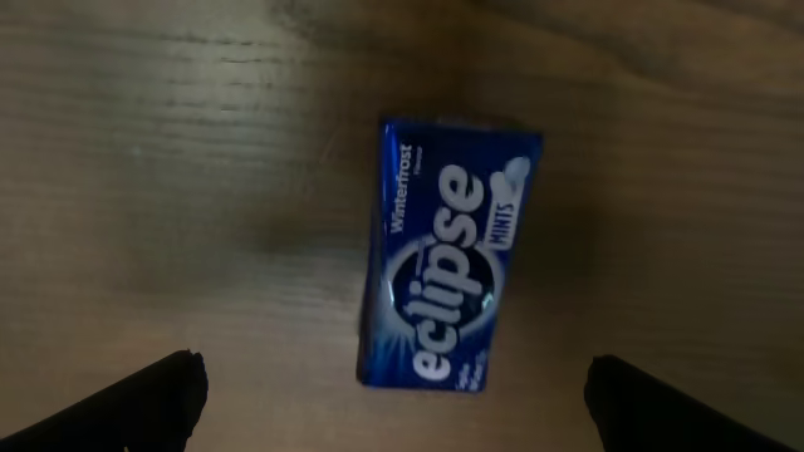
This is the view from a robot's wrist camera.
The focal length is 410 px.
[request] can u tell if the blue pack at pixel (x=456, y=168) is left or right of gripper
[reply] Right.
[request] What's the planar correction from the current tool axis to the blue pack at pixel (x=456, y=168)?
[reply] Right: 1.2 cm, then up: 4.1 cm.
